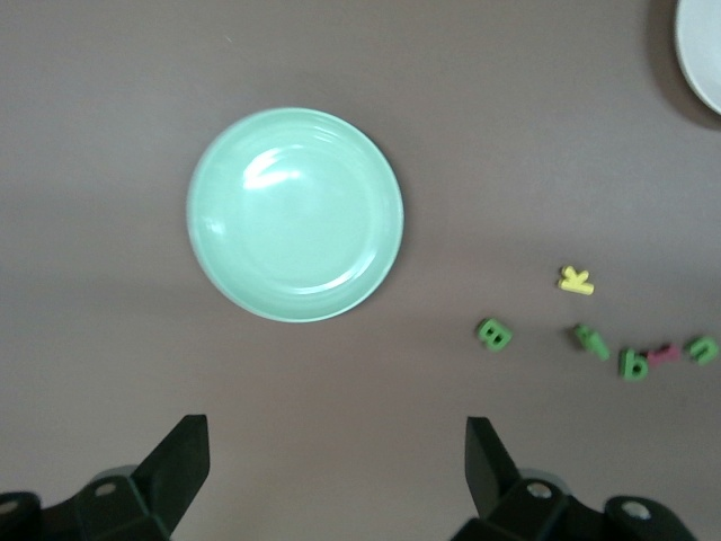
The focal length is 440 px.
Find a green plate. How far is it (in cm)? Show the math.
Position in the image: (296, 205)
Endpoints: (187, 215), (402, 215)
Apparent span = 402 - 187 = 215 px
True span: about 20.1 cm
Depth = focal length * true span / apparent span = 440 * 20.1 / 215 = 41.1 cm
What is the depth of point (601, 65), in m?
0.404
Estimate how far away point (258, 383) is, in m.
0.469
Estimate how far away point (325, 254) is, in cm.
43.5
